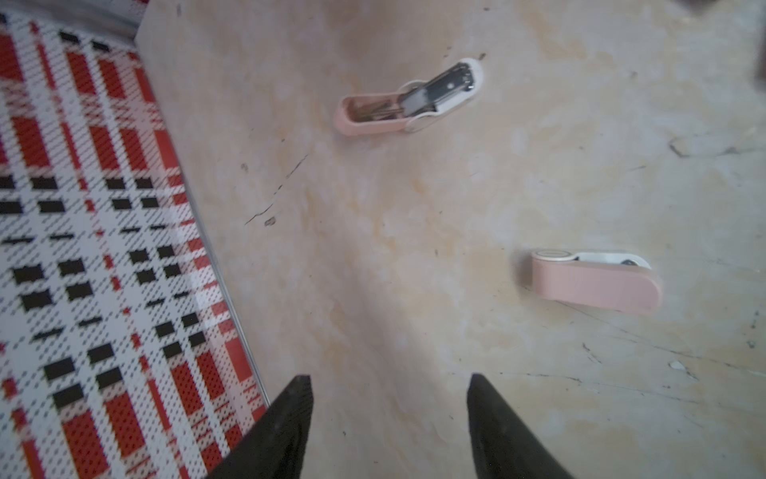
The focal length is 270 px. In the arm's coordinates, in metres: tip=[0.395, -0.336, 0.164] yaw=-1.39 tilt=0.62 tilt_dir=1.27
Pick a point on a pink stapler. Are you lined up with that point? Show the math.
Pink stapler: pixel (610, 280)
Going straight down, the gripper lands at: (486, 270)
Offset right in the image ≈ 0.073 m
Offset up in the image ≈ 0.017 m (as if seen from straight overhead; perspective puts the point's pixel below the landing spot)
Image right, in the arm's axes = (cos(yaw), sin(yaw)) = (cos(-1.39), sin(-1.39)) = (0.180, -0.984)
Image up, in the arm's axes = (-sin(yaw), cos(yaw)) = (0.984, 0.180)
Move = offset right × image right + offset up × image up = 0.073 × (0.180, -0.984) + 0.017 × (0.984, 0.180) = (0.030, -0.069) m
Goal = tip + move = (0.395, -0.336) + (0.030, -0.069) = (0.425, -0.405) m
Length of the move = √(0.030² + (-0.069)²) = 0.075 m
Lined up (within 0.02 m)? 0.075 ≥ 0.02, so no
